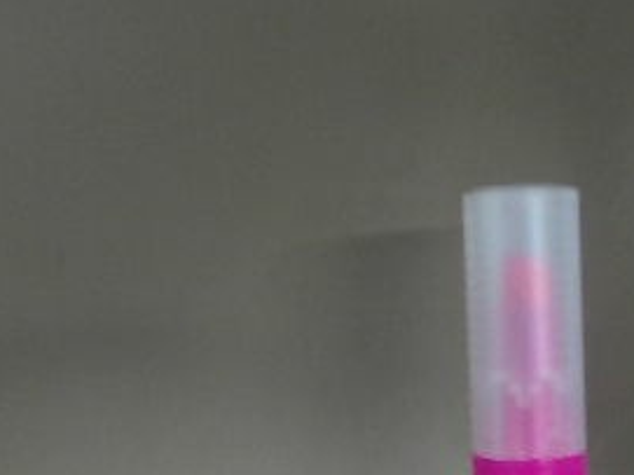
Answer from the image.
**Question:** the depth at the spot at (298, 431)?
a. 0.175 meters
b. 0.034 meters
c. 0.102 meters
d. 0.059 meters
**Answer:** a

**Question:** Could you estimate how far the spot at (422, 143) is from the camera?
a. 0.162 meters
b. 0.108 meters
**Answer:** a

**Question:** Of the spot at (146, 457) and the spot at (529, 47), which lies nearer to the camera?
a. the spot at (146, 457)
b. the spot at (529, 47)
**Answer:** b

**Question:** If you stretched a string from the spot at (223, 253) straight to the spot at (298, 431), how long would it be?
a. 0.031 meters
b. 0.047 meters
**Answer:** a

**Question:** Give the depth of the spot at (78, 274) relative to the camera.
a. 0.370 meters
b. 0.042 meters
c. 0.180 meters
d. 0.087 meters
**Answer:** c

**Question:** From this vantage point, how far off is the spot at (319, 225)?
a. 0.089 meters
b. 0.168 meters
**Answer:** b

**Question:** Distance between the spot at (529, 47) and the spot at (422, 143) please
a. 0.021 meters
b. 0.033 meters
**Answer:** a

